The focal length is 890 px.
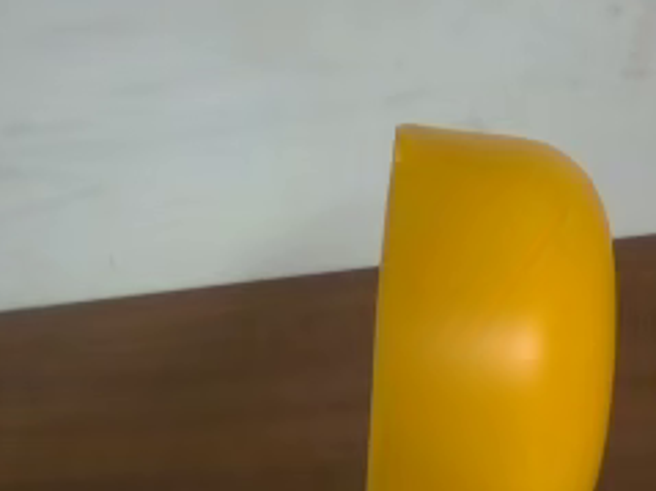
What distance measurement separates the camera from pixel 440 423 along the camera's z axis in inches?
3.79

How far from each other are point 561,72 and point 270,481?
0.892 feet

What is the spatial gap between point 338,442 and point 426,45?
22.1cm

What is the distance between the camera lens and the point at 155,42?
1.640 feet

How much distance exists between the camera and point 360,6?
0.465 m

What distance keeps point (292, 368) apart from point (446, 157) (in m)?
0.450

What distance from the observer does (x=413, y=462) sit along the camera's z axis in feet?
0.317

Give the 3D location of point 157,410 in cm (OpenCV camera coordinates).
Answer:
(-10.5, 10.4, 56.1)

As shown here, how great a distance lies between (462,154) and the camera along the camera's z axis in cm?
11.0

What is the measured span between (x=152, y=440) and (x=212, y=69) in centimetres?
22.2

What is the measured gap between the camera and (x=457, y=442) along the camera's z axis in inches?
3.78

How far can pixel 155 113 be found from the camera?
1.746 feet

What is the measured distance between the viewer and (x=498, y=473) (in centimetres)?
9.6

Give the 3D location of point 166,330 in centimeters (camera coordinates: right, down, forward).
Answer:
(-10.8, 5.9, 61.2)

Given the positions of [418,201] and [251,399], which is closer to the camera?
[418,201]

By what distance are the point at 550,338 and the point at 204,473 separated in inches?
17.46

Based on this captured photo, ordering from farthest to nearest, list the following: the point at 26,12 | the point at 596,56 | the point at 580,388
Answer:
the point at 26,12 → the point at 596,56 → the point at 580,388

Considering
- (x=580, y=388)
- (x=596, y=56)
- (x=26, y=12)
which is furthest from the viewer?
(x=26, y=12)

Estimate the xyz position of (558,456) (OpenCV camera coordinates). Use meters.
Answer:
(0.026, 0.024, 0.097)

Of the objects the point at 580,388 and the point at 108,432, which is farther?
the point at 108,432

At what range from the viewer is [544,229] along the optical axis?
102mm

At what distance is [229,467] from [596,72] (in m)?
0.297

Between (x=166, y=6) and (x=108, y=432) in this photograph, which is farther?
(x=108, y=432)
